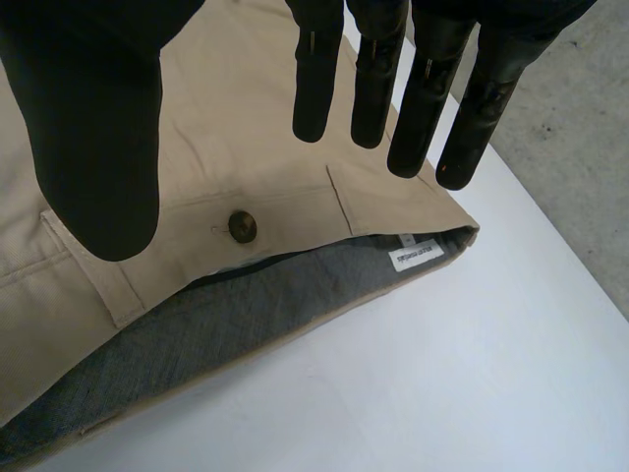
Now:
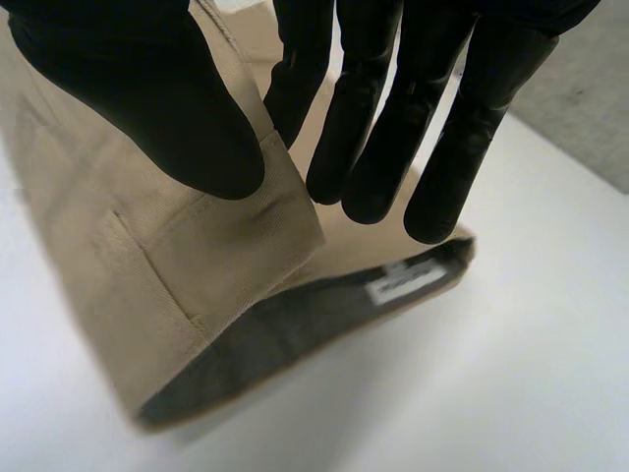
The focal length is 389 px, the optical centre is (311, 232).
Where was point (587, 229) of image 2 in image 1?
[528, 268]
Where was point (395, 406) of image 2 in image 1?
[323, 456]
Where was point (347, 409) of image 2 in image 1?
[271, 458]
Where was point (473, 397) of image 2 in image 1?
[403, 448]
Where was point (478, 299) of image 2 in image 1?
[424, 335]
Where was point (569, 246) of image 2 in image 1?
[512, 285]
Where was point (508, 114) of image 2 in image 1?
hidden
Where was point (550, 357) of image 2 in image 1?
[480, 405]
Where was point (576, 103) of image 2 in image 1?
[543, 139]
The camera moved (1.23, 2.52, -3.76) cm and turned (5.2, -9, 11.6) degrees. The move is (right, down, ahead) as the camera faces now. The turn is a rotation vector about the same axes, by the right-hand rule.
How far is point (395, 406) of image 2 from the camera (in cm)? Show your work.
Match in image 1: (323, 456)
Lens distortion: small
Without the rotation = (323, 456) rotated by (-5.2, 9, -11.6) degrees = (440, 499)
Shift in y = 499 − 406 = 93 px
Pixels from centre = 499 − 232 = 267 px
Depth = (focal length × move down − pixels from centre × move ahead) ÷ shift = (389 × 2.52 − 267 × (-3.76)) ÷ 93 = (980.28 − (-1003.92)) ÷ 93 = 1984.2 ÷ 93 = 21.3 cm
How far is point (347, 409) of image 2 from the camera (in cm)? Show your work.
Match in image 1: (271, 458)
Lens distortion: small
Without the rotation = (271, 458) rotated by (-5.2, 9, -11.6) degrees = (384, 507)
Shift in y = 507 − 409 = 98 px
Pixels from centre = 507 − 232 = 275 px
Depth = (focal length × move down − pixels from centre × move ahead) ÷ shift = (389 × 2.52 − 275 × (-3.76)) ÷ 98 = (980.28 − (-1034)) ÷ 98 = 2014.28 ÷ 98 = 20.6 cm
